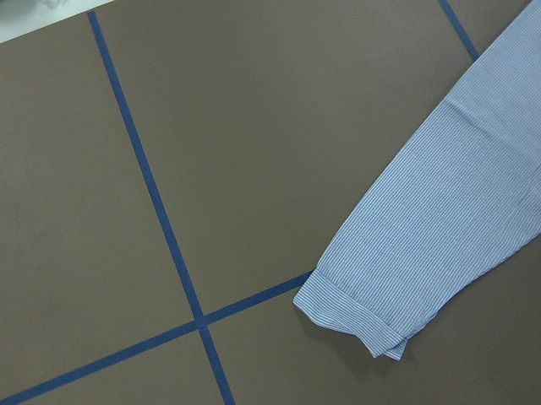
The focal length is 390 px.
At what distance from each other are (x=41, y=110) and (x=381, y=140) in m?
0.391

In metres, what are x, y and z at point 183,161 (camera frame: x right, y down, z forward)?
(-0.098, -0.048, 0.438)

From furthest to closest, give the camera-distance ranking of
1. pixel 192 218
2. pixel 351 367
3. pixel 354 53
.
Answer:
pixel 354 53 > pixel 192 218 > pixel 351 367

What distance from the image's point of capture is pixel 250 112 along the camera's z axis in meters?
0.449

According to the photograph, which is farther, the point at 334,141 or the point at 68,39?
the point at 68,39

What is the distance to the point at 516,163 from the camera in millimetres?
429

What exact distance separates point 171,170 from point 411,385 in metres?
0.334

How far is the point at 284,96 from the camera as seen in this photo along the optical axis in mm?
452

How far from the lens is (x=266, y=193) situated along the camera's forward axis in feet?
1.406

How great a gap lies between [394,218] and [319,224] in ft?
0.259

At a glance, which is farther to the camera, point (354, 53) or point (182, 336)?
point (354, 53)

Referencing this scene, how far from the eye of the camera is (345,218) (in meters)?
0.421

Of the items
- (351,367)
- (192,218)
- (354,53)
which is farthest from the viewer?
(354,53)

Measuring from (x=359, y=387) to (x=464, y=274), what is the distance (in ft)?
0.511

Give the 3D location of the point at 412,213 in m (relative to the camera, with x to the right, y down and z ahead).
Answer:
(0.150, 0.009, 0.419)

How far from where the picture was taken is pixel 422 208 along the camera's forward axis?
41.9 cm

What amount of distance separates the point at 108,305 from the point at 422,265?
1.078 feet

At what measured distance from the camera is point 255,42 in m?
0.467

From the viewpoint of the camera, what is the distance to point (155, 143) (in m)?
0.444

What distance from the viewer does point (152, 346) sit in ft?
1.306

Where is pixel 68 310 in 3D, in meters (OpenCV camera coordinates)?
(-0.210, 0.109, 0.407)

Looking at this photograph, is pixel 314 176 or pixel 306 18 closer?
pixel 314 176

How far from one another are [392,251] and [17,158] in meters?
0.428
